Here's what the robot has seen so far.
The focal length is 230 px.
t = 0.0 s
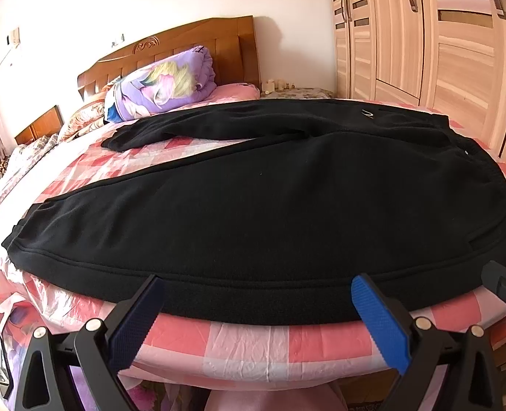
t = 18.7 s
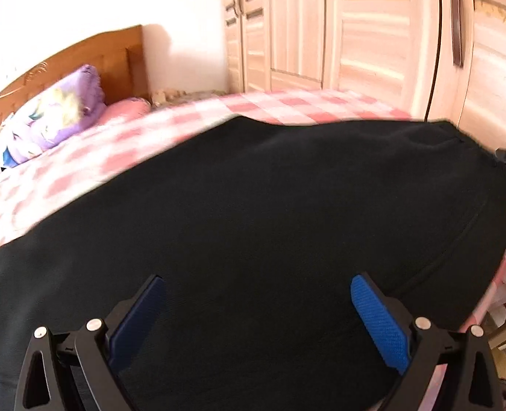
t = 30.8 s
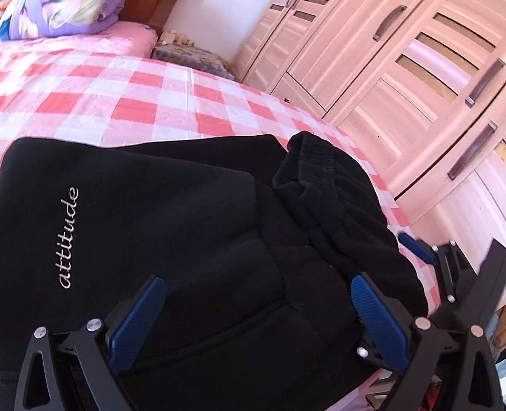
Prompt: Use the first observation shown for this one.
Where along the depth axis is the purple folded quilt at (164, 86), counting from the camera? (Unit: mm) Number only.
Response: 1084

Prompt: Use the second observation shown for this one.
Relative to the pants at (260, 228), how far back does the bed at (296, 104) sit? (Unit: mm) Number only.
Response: 273

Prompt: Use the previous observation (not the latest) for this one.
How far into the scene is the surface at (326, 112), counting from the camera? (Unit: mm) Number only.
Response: 402

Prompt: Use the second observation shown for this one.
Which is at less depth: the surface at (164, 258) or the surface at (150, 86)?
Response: surface at (164, 258)

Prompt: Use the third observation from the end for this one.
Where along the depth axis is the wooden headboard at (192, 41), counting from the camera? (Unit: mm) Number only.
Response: 1376

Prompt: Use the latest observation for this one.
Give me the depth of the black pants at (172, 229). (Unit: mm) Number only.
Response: 143

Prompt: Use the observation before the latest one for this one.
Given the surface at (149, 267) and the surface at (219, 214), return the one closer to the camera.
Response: surface at (149, 267)

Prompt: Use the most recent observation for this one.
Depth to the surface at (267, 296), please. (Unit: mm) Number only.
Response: 139

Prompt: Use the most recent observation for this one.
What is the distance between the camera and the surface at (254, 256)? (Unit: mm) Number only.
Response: 150

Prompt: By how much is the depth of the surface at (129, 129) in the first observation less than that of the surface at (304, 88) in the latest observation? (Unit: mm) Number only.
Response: 283

